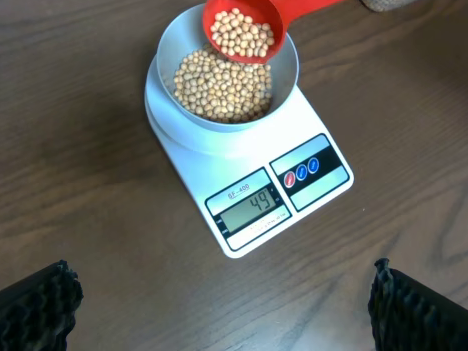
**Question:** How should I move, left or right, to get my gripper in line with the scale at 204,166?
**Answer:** Left, that's it.

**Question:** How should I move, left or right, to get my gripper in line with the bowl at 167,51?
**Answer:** Left, that's it.

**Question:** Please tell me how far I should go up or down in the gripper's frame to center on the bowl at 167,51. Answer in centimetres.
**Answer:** It's 4.2 cm up in the gripper's frame.

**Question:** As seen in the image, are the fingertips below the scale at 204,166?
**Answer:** Yes.

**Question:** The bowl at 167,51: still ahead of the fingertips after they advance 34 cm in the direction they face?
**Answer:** no

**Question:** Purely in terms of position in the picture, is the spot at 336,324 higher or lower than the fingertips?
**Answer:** The spot at 336,324 is lower in the picture.

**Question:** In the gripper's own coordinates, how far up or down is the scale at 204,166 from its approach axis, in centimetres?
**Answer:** Move the gripper 6.0 cm down.

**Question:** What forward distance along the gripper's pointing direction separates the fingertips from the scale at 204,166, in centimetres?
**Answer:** 20.8 cm more.

